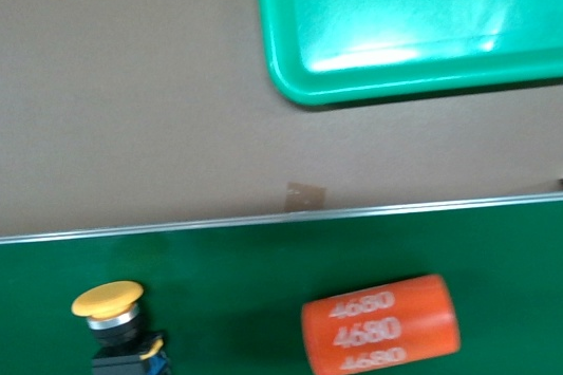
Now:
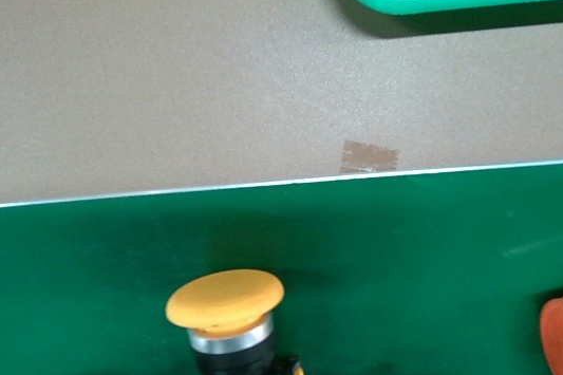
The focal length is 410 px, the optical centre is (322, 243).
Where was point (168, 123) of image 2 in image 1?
[168, 171]
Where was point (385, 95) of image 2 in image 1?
[314, 151]
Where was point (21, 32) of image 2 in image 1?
[74, 114]
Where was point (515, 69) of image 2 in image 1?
[407, 130]
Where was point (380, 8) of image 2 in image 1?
[300, 101]
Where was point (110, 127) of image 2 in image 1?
[131, 174]
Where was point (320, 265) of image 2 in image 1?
[251, 274]
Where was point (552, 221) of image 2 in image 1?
[394, 248]
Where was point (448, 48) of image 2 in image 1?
[357, 117]
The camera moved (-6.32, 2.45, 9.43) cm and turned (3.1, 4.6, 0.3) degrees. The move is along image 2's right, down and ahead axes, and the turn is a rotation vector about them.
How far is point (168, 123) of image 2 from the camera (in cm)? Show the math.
Same point in image 1: (168, 171)
Lens distortion: small
With the camera's turn undone = (168, 171) rotated by (-3.1, -4.6, -0.3) degrees = (130, 193)
Disparity in y = 193 − 123 = 70 px
Pixels from centre = 193 − 243 = -50 px
Depth = (focal length × move down − pixels from centre × move ahead) ÷ disparity = (410 × 2.45 − (-50) × 9.43) ÷ 70 = (1004.5 − (-471.5)) ÷ 70 = 1476 ÷ 70 = 21.1 cm
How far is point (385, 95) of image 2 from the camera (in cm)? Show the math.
Same point in image 1: (314, 151)
Lens distortion: small
With the camera's turn undone = (314, 151) rotated by (-3.1, -4.6, -0.3) degrees = (281, 174)
Disparity in x = 281 − 385 = -104 px
Pixels from centre = 281 − 322 = -41 px
Depth = (focal length × move right − pixels from centre × move ahead) ÷ disparity = (410 × (-6.32) − (-41) × 9.43) ÷ (-104) = (-2591.2 − (-386.63)) ÷ (-104) = -2204.57 ÷ (-104) = 21.2 cm
